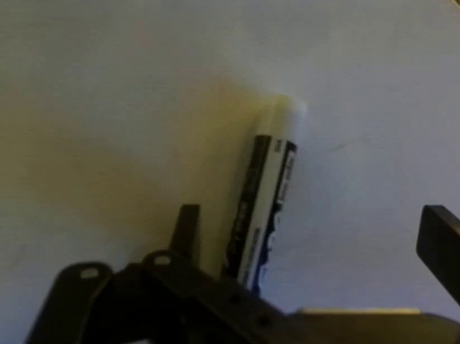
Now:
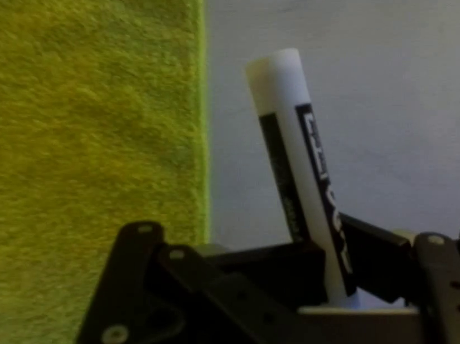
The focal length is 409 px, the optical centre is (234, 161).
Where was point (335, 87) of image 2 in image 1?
[74, 126]
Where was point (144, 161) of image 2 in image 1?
out of view
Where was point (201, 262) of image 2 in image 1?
on the gripper
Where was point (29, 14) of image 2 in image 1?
out of view
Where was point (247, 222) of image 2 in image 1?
out of view
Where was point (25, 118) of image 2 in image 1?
out of view
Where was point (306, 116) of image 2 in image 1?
moved
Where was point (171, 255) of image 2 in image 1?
on the gripper
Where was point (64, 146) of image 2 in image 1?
out of view
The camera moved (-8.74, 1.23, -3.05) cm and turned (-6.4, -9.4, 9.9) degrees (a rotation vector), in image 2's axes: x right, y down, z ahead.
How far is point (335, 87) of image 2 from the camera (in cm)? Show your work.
In image 1: (74, 126)
Lens distortion: small
With the camera's turn undone = (74, 126) rotated by (6.4, 9.4, -9.9) degrees = (138, 104)
Shift in x = 138 - 335 = -197 px
Pixels from centre = 138 - 234 = -96 px
Depth = (focal length * move right - pixels from centre * move ahead) / shift = (409 * (-8.74) - (-96) * (-3.05)) / (-197) = (-3574.66 - 292.8) / (-197) = -3867.46 / (-197) = 19.6 cm
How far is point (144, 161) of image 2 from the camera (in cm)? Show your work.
In image 1: out of view, so can't triangulate
Depth ~ 18.8 cm
